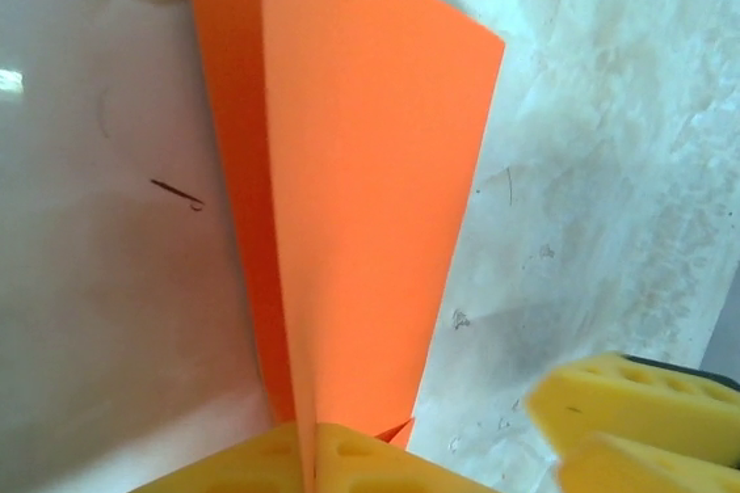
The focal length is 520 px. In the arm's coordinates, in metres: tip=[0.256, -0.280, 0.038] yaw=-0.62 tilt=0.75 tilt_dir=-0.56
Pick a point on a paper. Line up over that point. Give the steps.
Paper: at (347, 176)
Going straight down, the gripper lands at: (239, 388)
Error right in the picture ≈ 0.029 m
Error up in the picture ≈ 0.042 m
Picture right, in the arm's axes = (cos(yaw), sin(yaw)) = (cos(-0.62), sin(-0.62)) = (0.814, -0.581)
Picture up, in the arm's axes = (-sin(yaw), cos(yaw)) = (0.581, 0.814)
Move = error right × picture right + error up × picture up = 0.029 × (0.814, -0.581) + 0.042 × (0.581, 0.814) = (0.048, 0.017) m
Goal = tip + move = (0.256, -0.280) + (0.048, 0.017) = (0.304, -0.263) m
Length of the move = √(0.048² + 0.017²) = 0.051 m
Lined up to begin with (within 0.02 m)? 0.051 ≥ 0.02, so no
